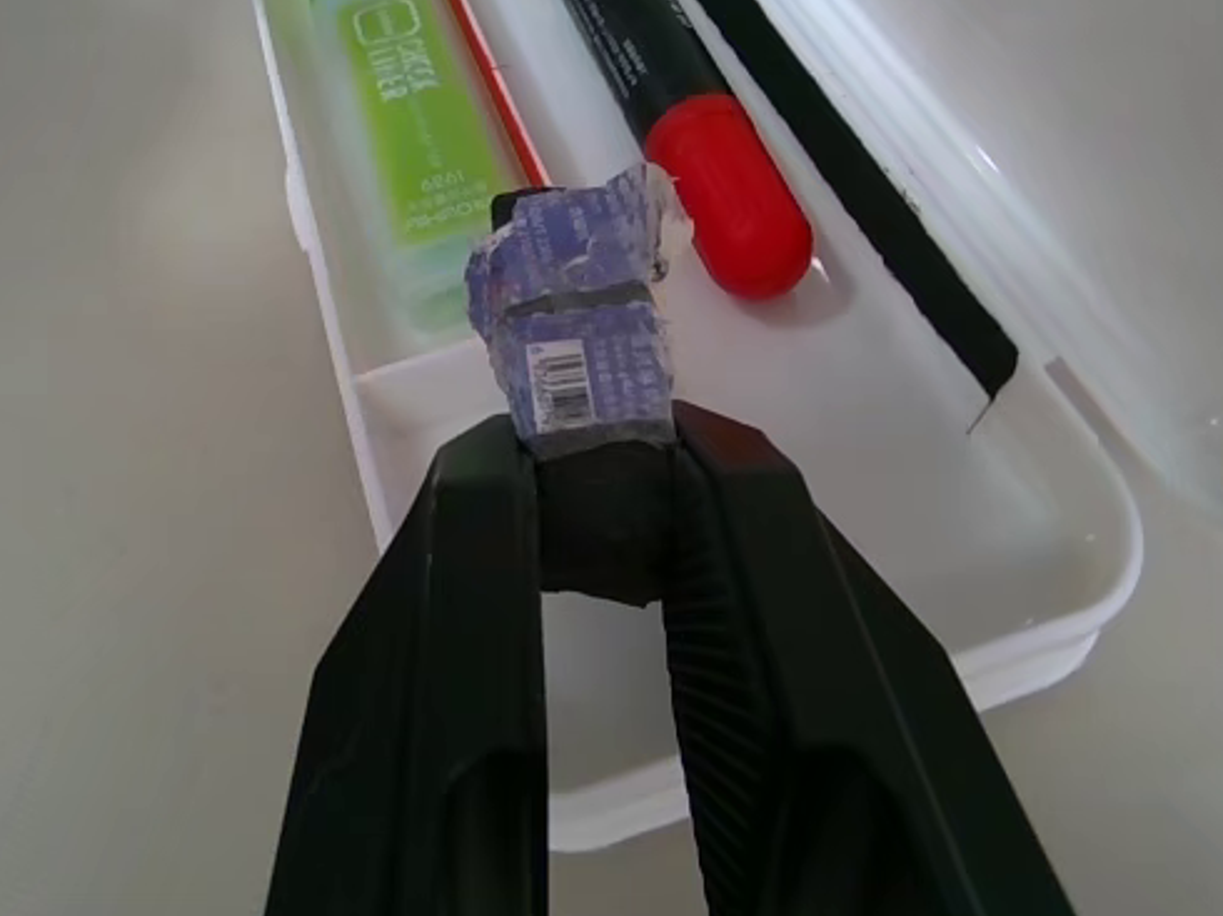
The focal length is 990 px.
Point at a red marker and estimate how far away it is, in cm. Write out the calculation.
Location: (690, 123)
Opposite edges: (611, 89), (698, 40)
Span in pixels = √((698 − 611)² + (89 − 40)²) = 100 px
True span ≈ 1.6 cm
Depth = focal length × true span / span in pixels = 990 × 1.6 / 100 = 15.8 cm
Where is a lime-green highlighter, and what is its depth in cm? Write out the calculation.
Location: (418, 136)
Opposite edges: (332, 125), (478, 75)
Span in pixels = √((478 − 332)² + (125 − 75)²) = 154 px
True span ≈ 2.6 cm
Depth = focal length × true span / span in pixels = 990 × 2.6 / 154 = 16.7 cm
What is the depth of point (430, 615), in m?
0.065
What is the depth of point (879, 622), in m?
0.067
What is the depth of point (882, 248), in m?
0.149
